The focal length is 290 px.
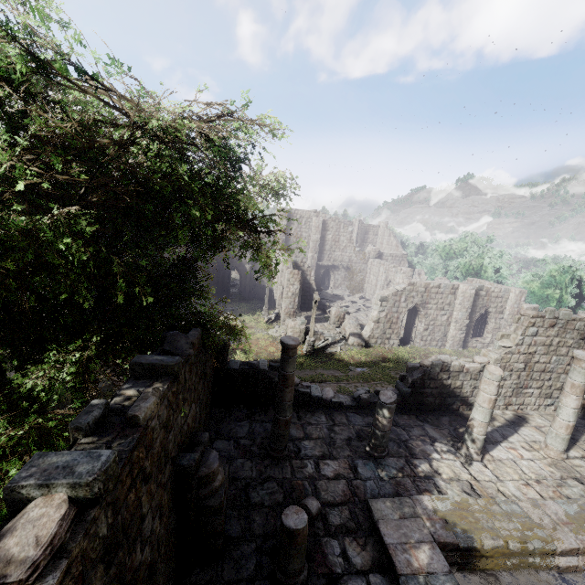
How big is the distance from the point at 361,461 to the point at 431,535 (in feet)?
9.31

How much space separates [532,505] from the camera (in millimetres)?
8273

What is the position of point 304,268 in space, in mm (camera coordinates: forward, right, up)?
(33062, 1395, 2738)

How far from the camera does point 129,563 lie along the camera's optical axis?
3.54 meters

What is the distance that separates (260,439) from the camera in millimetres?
10234

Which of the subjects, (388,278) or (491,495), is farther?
(388,278)

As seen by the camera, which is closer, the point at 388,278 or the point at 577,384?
the point at 577,384

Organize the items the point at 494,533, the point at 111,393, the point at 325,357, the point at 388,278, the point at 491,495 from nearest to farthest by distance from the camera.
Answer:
the point at 494,533 → the point at 491,495 → the point at 111,393 → the point at 325,357 → the point at 388,278

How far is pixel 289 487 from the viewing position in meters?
8.49

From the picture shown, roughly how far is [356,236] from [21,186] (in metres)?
51.5

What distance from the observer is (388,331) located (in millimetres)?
25000

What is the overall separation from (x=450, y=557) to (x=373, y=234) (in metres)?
50.1

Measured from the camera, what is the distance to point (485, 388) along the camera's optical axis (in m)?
9.77

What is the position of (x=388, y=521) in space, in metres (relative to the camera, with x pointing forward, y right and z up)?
(7.39, 2.41, -5.79)

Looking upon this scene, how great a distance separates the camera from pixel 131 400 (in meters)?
4.40

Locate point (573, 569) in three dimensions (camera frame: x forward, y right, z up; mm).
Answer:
(7344, 7057, -6965)

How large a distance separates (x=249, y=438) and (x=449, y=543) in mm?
6232

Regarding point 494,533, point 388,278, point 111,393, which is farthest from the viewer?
point 388,278

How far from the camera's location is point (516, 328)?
1288 centimetres

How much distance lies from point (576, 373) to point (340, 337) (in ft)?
51.1

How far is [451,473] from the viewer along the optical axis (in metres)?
9.55

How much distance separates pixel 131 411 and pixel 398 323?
23.9m

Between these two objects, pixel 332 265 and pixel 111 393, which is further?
pixel 332 265
